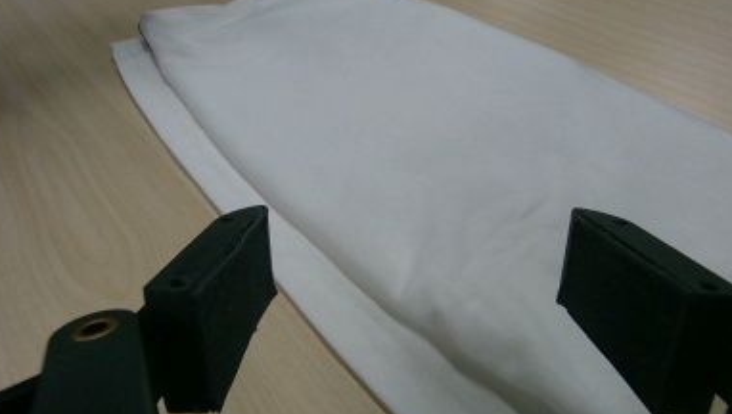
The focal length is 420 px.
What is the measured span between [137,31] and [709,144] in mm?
371

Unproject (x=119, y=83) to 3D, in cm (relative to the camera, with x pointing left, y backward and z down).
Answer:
(15.9, -27.1, -8.0)

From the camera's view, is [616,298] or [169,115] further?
[169,115]

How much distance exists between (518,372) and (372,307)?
0.181 feet

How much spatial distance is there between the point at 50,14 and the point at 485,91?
0.357 metres

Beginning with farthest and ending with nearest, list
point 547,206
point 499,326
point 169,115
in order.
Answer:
point 169,115
point 547,206
point 499,326

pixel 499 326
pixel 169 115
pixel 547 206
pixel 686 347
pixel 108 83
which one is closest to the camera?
pixel 686 347

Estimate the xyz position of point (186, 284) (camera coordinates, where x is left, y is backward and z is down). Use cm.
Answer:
(2.8, -6.6, 1.2)

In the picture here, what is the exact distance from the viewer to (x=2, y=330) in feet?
0.554

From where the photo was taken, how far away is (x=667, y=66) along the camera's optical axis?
231 mm

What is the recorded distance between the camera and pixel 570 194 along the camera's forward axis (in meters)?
0.180

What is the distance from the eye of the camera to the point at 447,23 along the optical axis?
0.275 m

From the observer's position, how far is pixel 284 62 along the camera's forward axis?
10.41 inches

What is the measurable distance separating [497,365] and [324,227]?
0.285 feet

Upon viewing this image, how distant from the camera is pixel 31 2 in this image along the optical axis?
361 mm

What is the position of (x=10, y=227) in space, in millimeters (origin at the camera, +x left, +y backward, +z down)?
(171, -203, 10)

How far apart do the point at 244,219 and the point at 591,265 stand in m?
0.074

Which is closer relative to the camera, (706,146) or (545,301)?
(545,301)

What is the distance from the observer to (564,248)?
164 mm

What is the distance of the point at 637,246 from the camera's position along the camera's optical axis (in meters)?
0.077

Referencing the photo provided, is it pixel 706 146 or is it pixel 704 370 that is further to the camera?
pixel 706 146

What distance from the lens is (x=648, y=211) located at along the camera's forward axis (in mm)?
172

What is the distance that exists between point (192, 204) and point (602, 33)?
0.863 ft
